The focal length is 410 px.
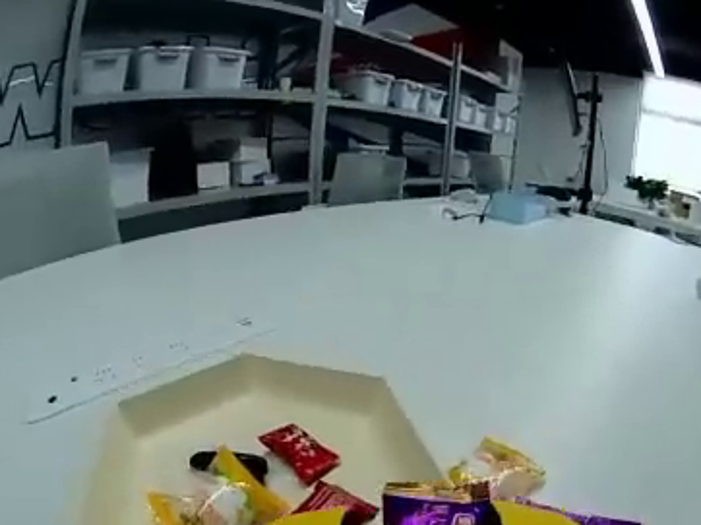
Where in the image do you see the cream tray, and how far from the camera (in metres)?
(175, 407), 0.256 metres

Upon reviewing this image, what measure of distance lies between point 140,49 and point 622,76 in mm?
5464

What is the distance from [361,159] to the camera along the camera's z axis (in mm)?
2530

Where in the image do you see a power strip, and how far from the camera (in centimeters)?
[136,367], 33.9 centimeters

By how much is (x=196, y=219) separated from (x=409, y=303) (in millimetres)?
2406

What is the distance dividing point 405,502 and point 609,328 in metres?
0.46

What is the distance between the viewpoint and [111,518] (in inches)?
6.18

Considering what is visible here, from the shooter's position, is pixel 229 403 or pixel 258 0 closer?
pixel 229 403

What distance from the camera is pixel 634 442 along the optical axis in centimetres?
23.1

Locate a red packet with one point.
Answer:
(299, 452)

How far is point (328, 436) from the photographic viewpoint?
0.820 feet

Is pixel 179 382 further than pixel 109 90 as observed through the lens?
No

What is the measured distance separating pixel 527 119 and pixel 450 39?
1.90 m

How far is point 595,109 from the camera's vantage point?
66.97 inches

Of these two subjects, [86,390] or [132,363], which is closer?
[86,390]

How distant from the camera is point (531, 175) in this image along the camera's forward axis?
16.519ft

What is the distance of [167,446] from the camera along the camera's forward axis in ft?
0.76

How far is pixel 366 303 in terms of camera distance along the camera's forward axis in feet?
1.65

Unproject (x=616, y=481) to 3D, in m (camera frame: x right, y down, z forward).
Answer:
(0.172, 0.140, 0.198)

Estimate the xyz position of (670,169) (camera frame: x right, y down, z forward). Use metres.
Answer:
(3.962, -1.391, 3.965)
